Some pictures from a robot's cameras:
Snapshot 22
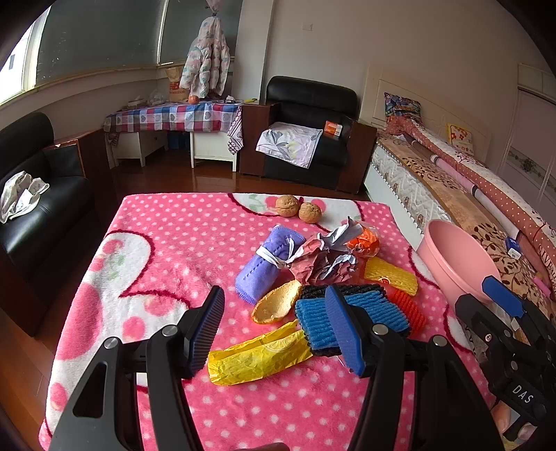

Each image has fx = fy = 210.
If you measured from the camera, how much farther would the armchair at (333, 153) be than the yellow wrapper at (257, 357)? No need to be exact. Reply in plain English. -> 1176 millimetres farther.
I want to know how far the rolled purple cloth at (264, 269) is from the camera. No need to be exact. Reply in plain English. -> Somewhere near 228 millimetres.
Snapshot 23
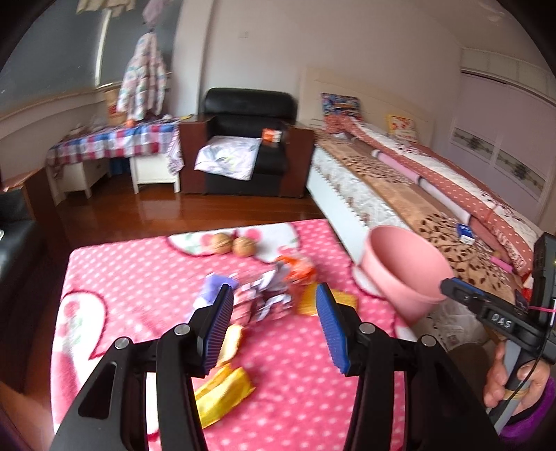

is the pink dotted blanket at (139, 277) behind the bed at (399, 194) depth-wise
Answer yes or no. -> no
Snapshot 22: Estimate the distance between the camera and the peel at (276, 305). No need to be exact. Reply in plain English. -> Close to 219 millimetres.
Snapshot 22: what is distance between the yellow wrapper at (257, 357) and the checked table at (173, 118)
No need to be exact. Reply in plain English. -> They're about 1656 millimetres apart.
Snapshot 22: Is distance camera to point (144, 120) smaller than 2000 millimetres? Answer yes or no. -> yes
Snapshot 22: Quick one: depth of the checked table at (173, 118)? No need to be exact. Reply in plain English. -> Close to 1282 millimetres.
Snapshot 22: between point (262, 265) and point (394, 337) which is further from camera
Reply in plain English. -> Point (262, 265).
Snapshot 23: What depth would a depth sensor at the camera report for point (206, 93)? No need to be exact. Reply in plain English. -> 1511 millimetres.
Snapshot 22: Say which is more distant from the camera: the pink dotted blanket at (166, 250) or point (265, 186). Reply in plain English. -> The farther one is point (265, 186).
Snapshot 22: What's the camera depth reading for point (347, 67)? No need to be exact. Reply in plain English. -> I'd say 1446 millimetres.
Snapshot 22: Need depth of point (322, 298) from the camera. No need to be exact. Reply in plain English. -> Looks like 175 millimetres.
